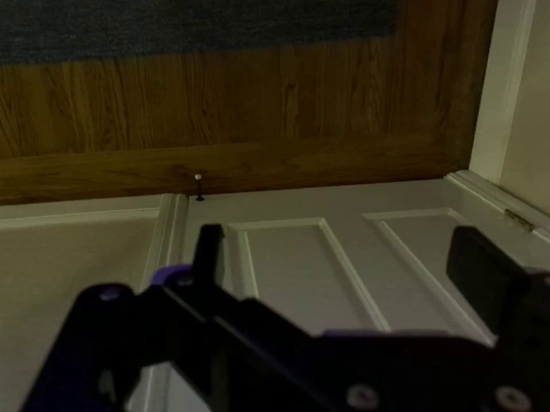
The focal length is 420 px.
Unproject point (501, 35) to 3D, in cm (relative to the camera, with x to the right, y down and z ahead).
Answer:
(62.9, -47.7, 119.9)

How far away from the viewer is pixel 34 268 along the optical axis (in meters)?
0.906

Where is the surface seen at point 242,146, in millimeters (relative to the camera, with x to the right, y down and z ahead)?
(-97, -176, 1245)

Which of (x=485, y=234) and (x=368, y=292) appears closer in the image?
(x=368, y=292)

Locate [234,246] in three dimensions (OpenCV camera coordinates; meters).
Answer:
(-0.097, 0.096, 0.986)

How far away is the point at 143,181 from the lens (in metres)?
1.240

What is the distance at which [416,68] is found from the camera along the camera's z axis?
123.3 cm

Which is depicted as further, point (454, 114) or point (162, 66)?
point (454, 114)

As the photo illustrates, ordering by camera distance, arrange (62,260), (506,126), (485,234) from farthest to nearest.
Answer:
(506,126), (485,234), (62,260)

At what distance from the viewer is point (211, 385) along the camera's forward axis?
0.331ft

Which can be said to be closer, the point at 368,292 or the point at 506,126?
the point at 368,292

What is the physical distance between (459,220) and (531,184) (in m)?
0.237

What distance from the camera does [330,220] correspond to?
110.5 centimetres

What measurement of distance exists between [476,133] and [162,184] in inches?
38.50

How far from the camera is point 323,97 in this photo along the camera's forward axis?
1225 millimetres

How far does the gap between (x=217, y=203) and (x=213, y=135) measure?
0.647ft

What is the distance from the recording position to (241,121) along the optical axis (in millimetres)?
1214

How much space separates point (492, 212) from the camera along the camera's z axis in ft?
3.744

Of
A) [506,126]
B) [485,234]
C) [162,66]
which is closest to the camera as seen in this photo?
[485,234]

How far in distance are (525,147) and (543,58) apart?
230mm

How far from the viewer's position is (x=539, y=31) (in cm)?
109.7

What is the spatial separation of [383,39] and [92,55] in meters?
0.786

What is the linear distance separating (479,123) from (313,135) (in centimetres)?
51.6
